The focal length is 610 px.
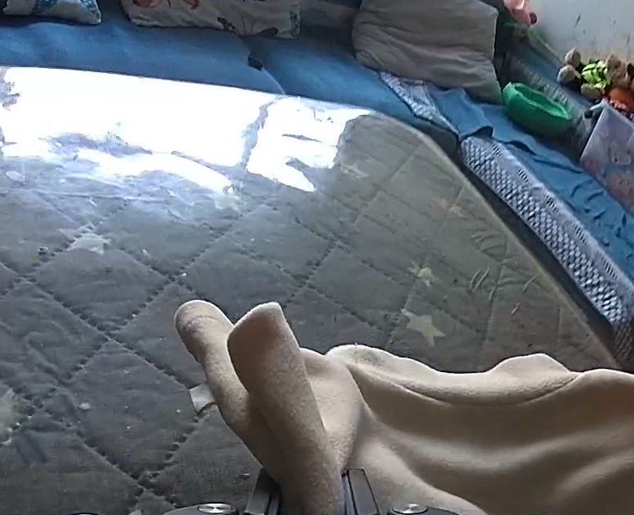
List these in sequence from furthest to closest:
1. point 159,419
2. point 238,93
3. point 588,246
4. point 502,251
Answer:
1. point 588,246
2. point 238,93
3. point 502,251
4. point 159,419

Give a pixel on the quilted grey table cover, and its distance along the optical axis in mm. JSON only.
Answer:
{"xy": [80, 221], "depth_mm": 303}

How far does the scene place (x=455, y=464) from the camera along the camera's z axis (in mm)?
199

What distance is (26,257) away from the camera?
268 millimetres

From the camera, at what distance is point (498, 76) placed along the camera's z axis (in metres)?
2.258

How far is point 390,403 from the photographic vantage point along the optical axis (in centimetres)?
20.1

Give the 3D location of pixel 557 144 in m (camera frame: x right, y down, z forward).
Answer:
(0.824, -0.408, 1.944)

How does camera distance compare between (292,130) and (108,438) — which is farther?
(292,130)

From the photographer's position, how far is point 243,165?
413 millimetres

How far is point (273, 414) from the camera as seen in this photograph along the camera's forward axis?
0.141 m

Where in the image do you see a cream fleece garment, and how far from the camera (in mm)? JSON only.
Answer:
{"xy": [510, 422], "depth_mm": 213}

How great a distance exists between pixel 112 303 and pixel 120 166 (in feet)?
0.399

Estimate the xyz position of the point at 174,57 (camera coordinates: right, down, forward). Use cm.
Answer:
(-35.0, -50.9, 142.2)

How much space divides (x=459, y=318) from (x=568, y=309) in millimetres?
124

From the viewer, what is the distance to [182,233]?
0.327 m

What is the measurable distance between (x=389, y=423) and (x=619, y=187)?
1.862m

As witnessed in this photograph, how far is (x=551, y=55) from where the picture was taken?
2.135 metres

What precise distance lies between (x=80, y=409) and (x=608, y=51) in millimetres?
2406

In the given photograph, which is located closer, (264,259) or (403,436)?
(403,436)
